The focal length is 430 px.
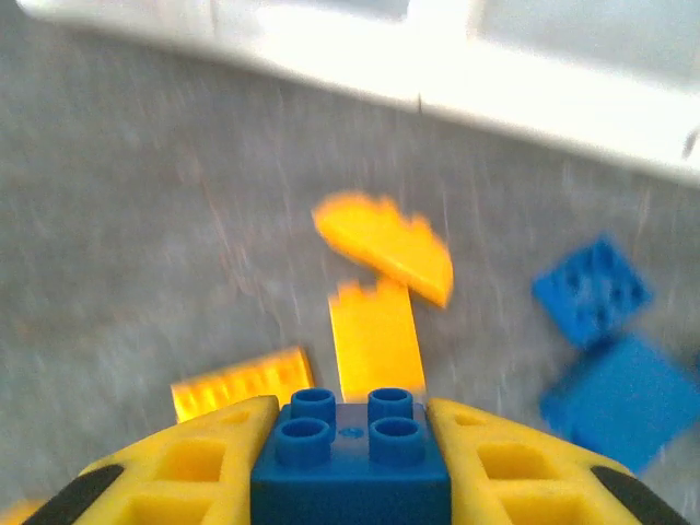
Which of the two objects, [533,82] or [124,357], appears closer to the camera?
[533,82]

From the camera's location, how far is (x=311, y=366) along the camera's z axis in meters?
0.20

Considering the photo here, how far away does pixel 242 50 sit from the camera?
20.5cm

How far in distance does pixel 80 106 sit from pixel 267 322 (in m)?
0.18

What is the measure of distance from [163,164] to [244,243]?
7.0cm

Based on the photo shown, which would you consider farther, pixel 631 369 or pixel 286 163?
pixel 286 163

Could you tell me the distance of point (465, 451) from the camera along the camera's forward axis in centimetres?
6.9

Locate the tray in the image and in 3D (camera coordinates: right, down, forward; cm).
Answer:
(493,66), at (5.5, -7.6, 16.9)

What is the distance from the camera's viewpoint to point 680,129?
0.16 metres

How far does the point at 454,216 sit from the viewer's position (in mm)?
203

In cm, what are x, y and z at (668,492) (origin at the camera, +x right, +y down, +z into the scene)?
(12.1, 9.0, 16.4)

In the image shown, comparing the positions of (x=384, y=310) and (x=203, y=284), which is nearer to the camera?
(x=384, y=310)

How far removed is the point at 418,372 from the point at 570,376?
6.2 centimetres

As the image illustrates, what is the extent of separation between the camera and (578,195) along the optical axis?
0.20 meters

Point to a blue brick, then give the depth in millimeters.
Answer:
[350,477], 62 millimeters

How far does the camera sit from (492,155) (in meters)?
0.21

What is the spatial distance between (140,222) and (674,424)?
9.90 inches

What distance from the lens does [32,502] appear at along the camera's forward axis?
20.4 cm

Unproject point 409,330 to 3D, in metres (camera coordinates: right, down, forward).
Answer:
(0.021, 0.028, 0.164)
